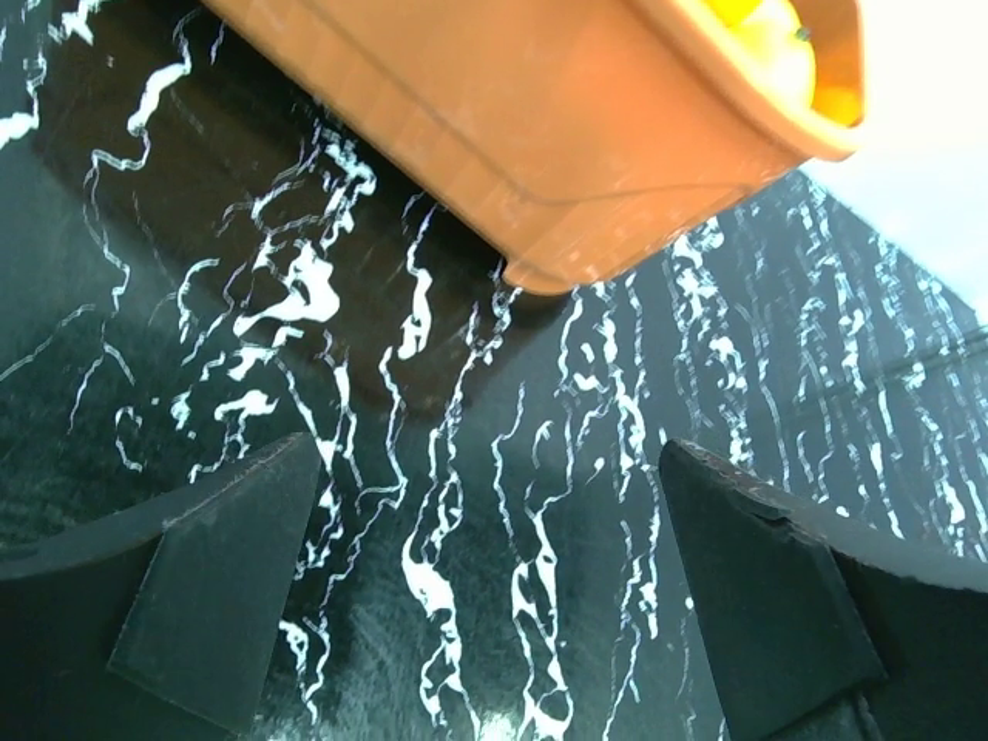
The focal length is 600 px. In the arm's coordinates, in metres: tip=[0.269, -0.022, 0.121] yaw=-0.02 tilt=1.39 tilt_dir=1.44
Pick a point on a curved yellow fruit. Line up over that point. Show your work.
Curved yellow fruit: at (774, 37)
Going straight down, the gripper lands at: (335, 541)
Error right in the picture ≈ 0.114 m
Error up in the picture ≈ 0.204 m
Picture right, in the arm's axes = (cos(yaw), sin(yaw)) = (cos(-0.02), sin(-0.02)) = (1.000, -0.020)
Picture up, in the arm's axes = (-sin(yaw), cos(yaw)) = (0.020, 1.000)
Move = error right × picture right + error up × picture up = 0.114 × (1.000, -0.020) + 0.204 × (0.020, 1.000) = (0.118, 0.202) m
New position = tip + move = (0.269, -0.022) + (0.118, 0.202) = (0.387, 0.180) m
Length of the move = √(0.118² + 0.202²) = 0.234 m
Already lined up (within 0.02 m)? 0.234 ≥ 0.02, so no
